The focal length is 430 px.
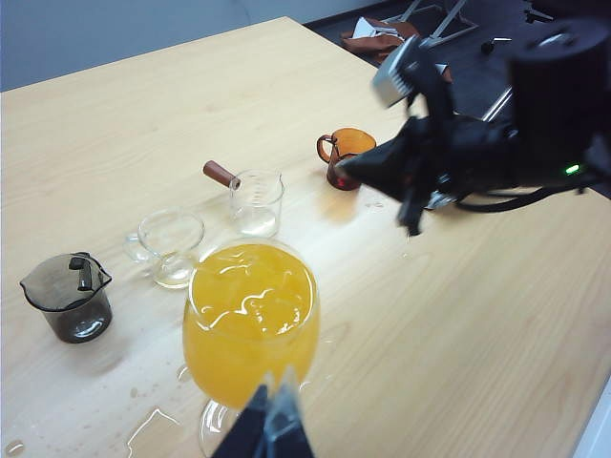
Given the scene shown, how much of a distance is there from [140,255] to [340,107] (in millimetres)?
415

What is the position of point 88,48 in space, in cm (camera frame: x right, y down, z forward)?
(-94.3, -76.2, 182.2)

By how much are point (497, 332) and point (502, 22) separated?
3503 mm

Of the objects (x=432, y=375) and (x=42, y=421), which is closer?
(x=42, y=421)

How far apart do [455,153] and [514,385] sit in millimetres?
242

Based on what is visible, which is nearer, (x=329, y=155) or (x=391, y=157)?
(x=391, y=157)

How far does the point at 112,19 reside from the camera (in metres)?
1.82

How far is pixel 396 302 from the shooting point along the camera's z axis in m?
0.47

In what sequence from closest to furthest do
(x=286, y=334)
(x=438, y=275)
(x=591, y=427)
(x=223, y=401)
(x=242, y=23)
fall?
(x=286, y=334), (x=223, y=401), (x=591, y=427), (x=438, y=275), (x=242, y=23)

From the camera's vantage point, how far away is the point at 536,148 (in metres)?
0.31

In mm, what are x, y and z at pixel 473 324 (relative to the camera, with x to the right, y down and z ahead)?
(169, 101, 463)

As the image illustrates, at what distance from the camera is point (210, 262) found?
0.23 meters

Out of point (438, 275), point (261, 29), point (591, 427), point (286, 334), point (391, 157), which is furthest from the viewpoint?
point (261, 29)

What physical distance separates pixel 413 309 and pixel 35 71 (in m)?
1.89

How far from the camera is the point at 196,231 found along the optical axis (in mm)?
498

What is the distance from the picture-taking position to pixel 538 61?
269mm

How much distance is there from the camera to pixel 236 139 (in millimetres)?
624

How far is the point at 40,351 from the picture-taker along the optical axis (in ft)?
1.25

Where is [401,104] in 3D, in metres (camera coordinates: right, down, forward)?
(0.153, -0.219, 0.756)

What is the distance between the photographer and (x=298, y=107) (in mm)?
705

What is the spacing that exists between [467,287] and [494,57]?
2818 mm

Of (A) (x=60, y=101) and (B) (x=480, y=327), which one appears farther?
(A) (x=60, y=101)

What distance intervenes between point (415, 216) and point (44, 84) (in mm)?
610
